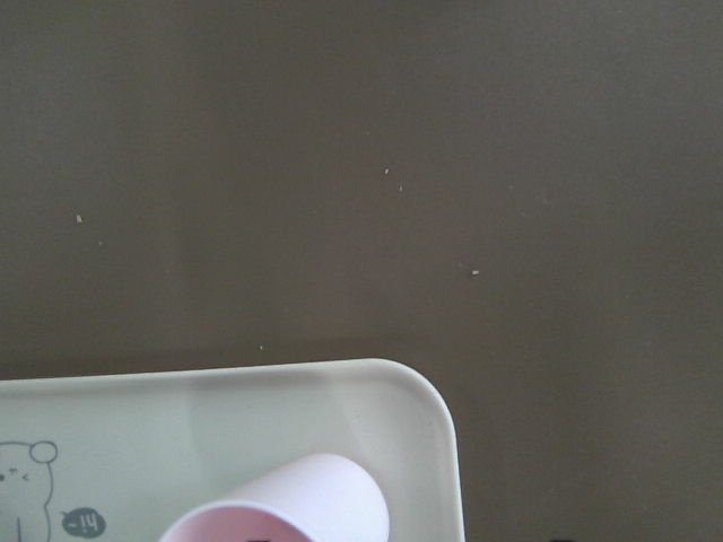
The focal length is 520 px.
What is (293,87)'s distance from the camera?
0.26 m

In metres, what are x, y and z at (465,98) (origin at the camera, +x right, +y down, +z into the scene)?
(0.046, -0.076, 0.233)

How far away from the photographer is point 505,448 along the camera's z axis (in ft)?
0.74

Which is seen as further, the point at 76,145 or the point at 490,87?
the point at 76,145

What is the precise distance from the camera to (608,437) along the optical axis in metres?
0.21

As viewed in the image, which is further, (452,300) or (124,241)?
(124,241)

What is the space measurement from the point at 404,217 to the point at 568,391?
10.2 cm

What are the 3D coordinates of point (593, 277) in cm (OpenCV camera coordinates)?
(9.6, 0.3, 21.7)

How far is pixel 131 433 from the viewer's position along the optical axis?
27.2cm

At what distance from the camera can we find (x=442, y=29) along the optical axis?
0.774ft

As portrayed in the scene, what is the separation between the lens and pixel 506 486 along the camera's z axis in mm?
224

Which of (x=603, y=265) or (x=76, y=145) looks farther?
(x=76, y=145)

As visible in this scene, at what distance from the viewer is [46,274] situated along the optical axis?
291mm

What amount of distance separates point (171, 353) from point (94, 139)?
0.12 meters

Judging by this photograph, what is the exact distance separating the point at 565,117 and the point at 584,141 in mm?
13

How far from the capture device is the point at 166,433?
0.27 meters

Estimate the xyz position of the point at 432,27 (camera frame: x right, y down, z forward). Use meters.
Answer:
(0.031, -0.110, 0.237)

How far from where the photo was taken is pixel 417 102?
0.24 metres

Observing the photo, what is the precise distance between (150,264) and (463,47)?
0.19 metres

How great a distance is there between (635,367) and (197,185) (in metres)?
0.22

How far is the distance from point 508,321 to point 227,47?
0.632ft
